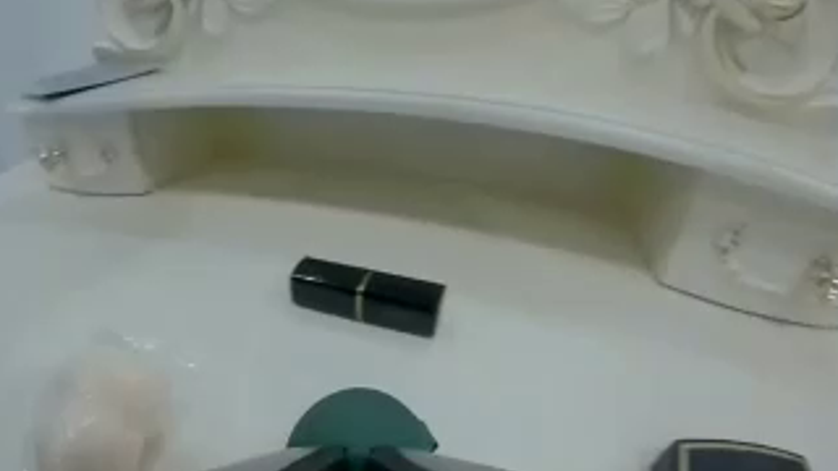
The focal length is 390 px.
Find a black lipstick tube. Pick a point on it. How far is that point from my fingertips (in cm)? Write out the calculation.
Where the fingertips would meet: pixel (346, 438), depth ≈ 10.7 cm
Black lipstick tube: pixel (367, 294), depth ≈ 18.0 cm
Ahead = object depth - fingertip depth = 18.0 - 10.7 = 7.3 cm
Right of the fingertips ≈ 0.6 cm
Down from the fingertips ≈ -3.4 cm
Distance = sqrt(ahead^2 + right^2 + down^2) = sqrt(7.3^2 + 0.6^2 + (-3.4)^2) = 8.1 cm
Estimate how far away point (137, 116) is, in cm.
28.0
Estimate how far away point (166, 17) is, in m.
0.33
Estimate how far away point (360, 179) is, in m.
0.33
